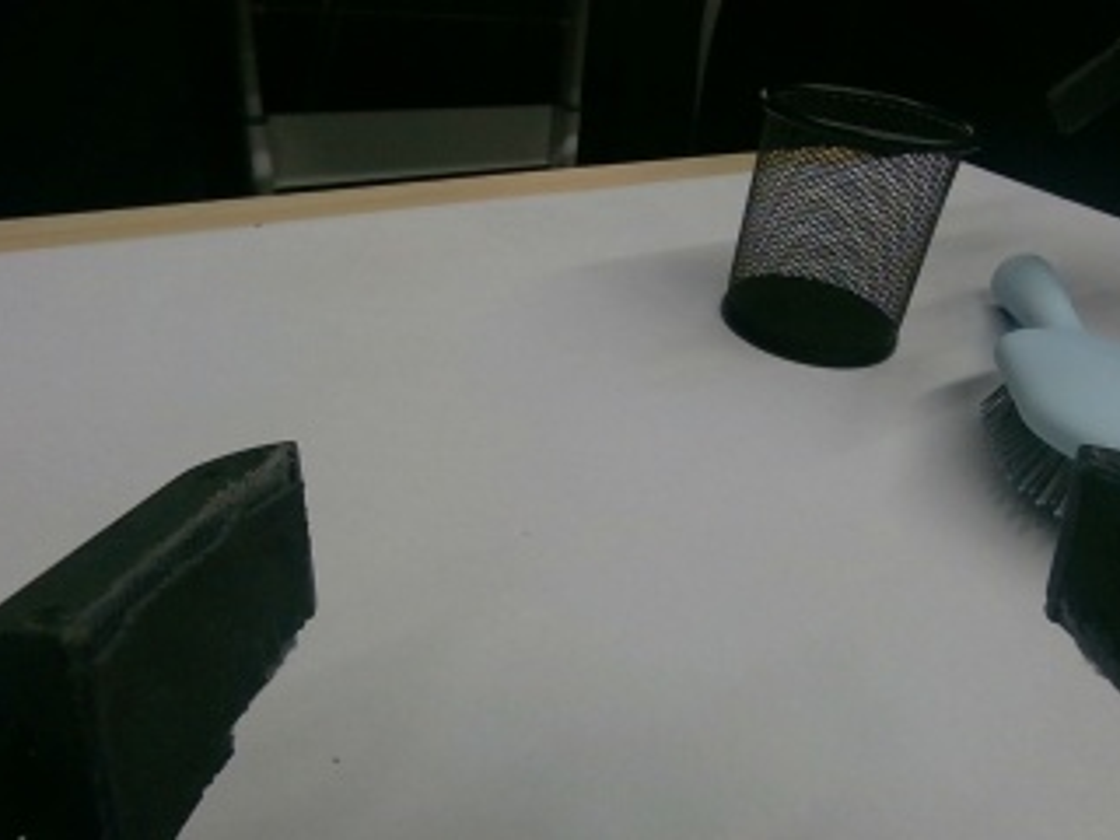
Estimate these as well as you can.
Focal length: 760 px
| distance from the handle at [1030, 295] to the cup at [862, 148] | 5.5 inches |
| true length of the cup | 4.8 inches |
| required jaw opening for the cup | 3.0 inches |
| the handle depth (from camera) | 14.1 inches |
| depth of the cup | 11.0 inches |
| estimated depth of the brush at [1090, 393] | 9.6 inches |
